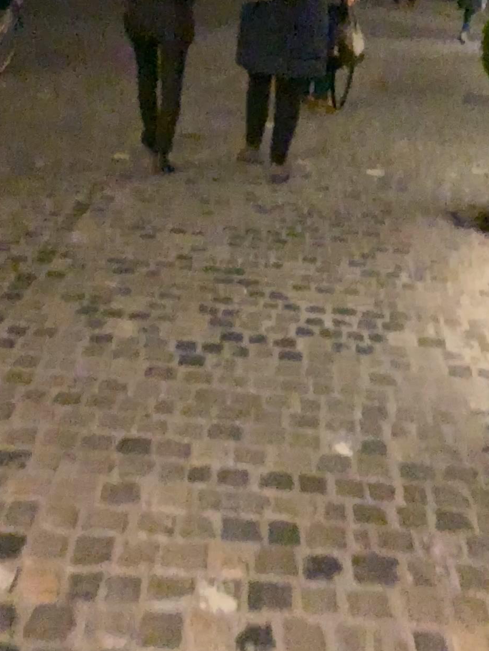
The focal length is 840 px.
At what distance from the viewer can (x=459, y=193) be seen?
15.7 ft

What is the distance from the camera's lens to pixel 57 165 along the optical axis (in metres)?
4.85

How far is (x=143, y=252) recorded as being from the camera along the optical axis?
144 inches

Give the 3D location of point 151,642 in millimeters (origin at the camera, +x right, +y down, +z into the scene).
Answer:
(-179, 612, 1628)

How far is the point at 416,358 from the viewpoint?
2.86 metres

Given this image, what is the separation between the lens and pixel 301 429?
2388 mm

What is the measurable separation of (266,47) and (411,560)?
10.7 feet

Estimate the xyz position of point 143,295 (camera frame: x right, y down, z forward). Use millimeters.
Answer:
(-385, -114, 3221)

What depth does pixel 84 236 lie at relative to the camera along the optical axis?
3.80 m

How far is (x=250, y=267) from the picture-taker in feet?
11.7

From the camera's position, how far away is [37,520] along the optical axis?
6.40 ft

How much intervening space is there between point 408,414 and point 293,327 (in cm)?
66

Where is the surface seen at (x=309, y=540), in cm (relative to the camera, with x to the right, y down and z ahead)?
(15, 49, 194)

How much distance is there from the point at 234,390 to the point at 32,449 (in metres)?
0.65

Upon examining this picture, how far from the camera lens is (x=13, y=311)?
119 inches
